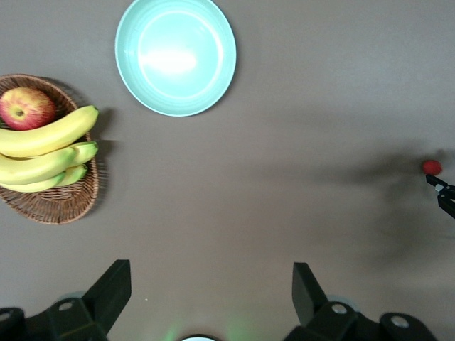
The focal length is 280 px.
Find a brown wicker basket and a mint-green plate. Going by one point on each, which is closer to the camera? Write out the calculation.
Brown wicker basket: pixel (59, 205), depth: about 54.6 cm
Mint-green plate: pixel (175, 52), depth: about 46.6 cm
Comparison: 46.6 < 54.6
Answer: mint-green plate
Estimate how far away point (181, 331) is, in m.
0.66
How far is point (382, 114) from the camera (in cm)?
50.0
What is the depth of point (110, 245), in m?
0.59
